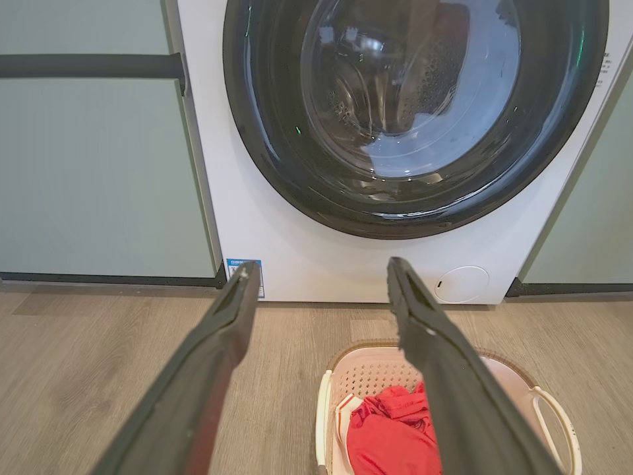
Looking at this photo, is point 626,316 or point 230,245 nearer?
point 230,245

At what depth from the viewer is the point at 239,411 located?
0.548m

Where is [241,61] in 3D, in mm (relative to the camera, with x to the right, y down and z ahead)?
(-92, -215, 390)

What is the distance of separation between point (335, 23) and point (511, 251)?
50.8 centimetres

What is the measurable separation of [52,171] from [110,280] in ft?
0.850

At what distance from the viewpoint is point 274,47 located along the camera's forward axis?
396 millimetres

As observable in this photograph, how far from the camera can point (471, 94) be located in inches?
17.58

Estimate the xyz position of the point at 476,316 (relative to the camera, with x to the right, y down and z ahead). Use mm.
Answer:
(361, 178, 715)

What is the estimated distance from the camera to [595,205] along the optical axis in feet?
1.835

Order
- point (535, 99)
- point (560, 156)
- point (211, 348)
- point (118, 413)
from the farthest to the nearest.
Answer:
point (118, 413) > point (560, 156) > point (535, 99) > point (211, 348)

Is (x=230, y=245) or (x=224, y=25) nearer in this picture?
(x=224, y=25)

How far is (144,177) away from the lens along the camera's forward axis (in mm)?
534

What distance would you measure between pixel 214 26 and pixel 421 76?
0.916 feet

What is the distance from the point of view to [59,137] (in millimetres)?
493

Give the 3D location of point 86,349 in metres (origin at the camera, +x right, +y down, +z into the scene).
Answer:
(-0.447, 0.218, 0.643)

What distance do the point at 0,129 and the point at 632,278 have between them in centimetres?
124.2

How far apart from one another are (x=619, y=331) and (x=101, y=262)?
1129 millimetres

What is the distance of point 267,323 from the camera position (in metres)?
0.693

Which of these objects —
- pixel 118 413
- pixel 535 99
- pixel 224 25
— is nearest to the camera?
pixel 224 25

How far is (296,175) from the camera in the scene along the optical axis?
0.492 meters

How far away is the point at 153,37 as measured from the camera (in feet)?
1.329

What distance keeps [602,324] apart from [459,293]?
362 millimetres
